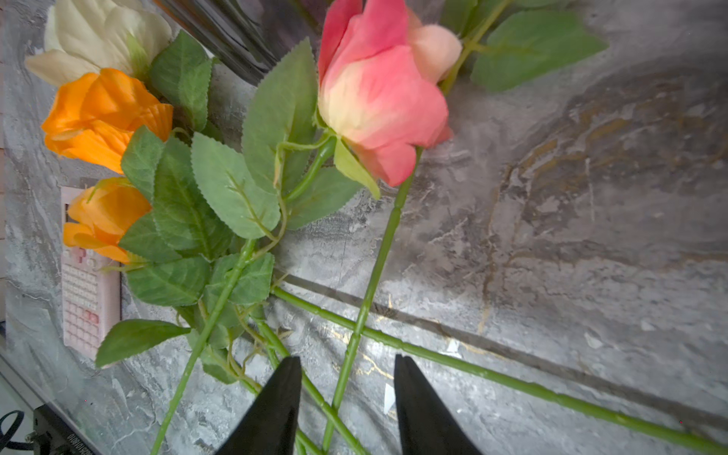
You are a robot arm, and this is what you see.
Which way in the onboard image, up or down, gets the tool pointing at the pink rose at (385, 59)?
Up in the wrist-cam view.
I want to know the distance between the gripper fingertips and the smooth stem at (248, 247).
Around 0.084m to the smooth stem at (248, 247).
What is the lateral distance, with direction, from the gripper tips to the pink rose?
Around 0.012m right.
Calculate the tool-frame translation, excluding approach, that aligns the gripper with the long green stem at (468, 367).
Shift 0.064m right and 0.038m down.
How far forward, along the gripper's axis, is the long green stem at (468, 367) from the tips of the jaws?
0.029m from the fingertips.
